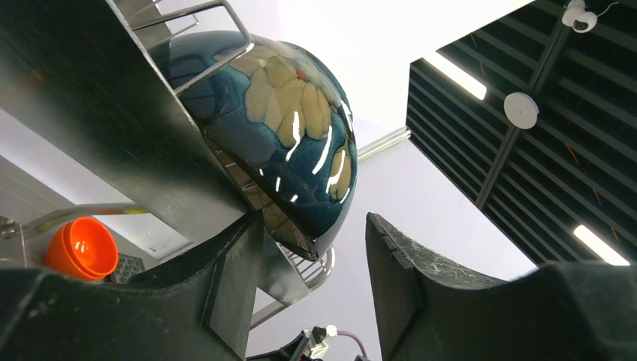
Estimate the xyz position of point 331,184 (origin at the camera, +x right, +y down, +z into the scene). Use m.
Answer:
(0.005, 0.001, 0.121)

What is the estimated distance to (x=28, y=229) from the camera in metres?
0.422

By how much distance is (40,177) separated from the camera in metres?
0.639

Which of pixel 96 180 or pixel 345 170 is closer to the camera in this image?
pixel 345 170

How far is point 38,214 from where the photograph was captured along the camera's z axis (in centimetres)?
57.7

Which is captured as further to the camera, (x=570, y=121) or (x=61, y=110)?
(x=570, y=121)

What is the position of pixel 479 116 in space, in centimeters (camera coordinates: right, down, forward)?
(111.8, -46.0, 223.5)

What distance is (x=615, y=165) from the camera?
1.597 metres

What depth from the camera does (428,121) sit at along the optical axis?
9.325 feet

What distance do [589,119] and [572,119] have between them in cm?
6.9

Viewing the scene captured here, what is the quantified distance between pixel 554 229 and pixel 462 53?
1340mm

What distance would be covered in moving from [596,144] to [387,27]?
4.988ft

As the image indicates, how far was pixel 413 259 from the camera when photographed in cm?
8.8

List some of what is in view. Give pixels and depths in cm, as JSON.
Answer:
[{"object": "teal bowl", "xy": [278, 128], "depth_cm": 10.6}]

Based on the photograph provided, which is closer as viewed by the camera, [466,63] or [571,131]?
[571,131]

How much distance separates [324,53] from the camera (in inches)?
31.37

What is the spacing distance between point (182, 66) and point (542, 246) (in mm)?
2853

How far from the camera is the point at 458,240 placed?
3.034 ft
